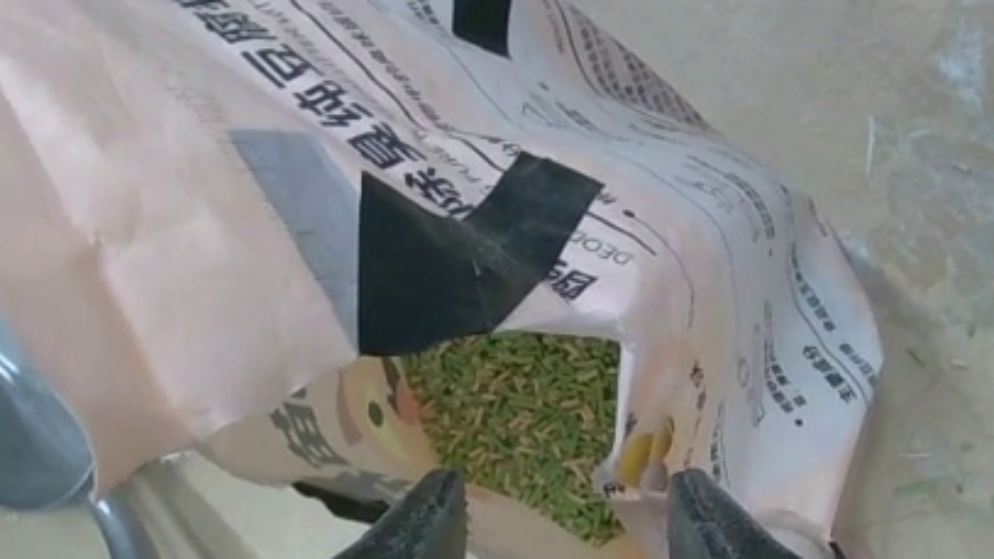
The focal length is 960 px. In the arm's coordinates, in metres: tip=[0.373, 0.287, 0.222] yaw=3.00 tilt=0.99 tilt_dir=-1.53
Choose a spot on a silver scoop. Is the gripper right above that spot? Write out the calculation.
Silver scoop: at (23, 445)
Going straight down, the gripper lands at: (725, 466)
Error right in the picture ≈ -0.298 m
Error up in the picture ≈ 0.009 m
Picture right, in the arm's axes = (cos(yaw), sin(yaw)) = (cos(3.00), sin(3.00)) = (-0.990, 0.141)
Picture up, in the arm's axes = (-sin(yaw), cos(yaw)) = (-0.141, -0.990)
Move = error right * picture right + error up * picture up = -0.298 * (-0.990, 0.141) + 0.009 * (-0.141, -0.990) = (0.294, -0.051) m
Goal = tip + move = (0.373, 0.287) + (0.294, -0.051) = (0.667, 0.236) m
Length of the move = sqrt(0.294^2 + (-0.051)^2) = 0.298 m
Lined up (within 0.02 m)? 0.298 >= 0.02, so no
